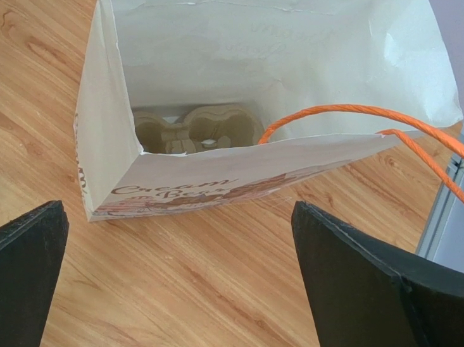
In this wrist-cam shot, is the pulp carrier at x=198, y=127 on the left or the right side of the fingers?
The pulp carrier at x=198, y=127 is positioned to the gripper's right.

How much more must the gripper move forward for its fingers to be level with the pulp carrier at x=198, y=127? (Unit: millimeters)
Depth-wise, along the approach, the pulp carrier at x=198, y=127 lies in front of the fingers by 249 millimeters.

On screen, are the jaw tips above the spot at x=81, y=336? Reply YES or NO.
YES.

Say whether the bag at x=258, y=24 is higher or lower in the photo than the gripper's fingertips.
In the photo, the bag at x=258, y=24 appears higher than the gripper's fingertips.

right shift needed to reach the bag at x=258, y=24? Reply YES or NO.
YES

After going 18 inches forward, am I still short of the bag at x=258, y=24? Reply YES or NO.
NO

